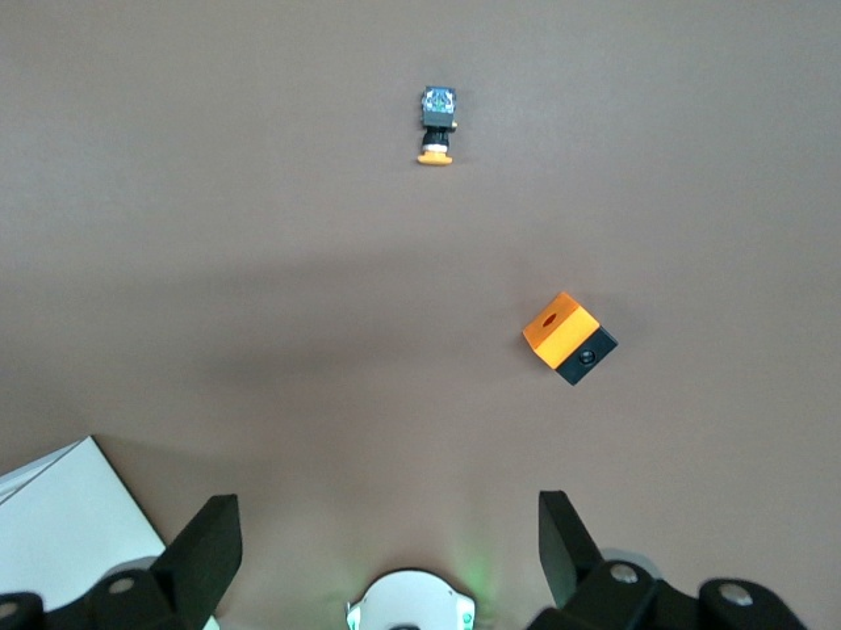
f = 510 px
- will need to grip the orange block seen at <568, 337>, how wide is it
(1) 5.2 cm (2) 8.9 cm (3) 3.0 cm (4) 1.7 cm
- 2
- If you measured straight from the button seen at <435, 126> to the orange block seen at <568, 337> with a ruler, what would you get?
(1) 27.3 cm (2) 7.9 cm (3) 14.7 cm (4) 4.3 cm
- 1
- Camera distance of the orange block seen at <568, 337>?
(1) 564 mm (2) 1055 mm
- 1
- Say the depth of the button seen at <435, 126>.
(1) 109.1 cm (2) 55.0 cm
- 2
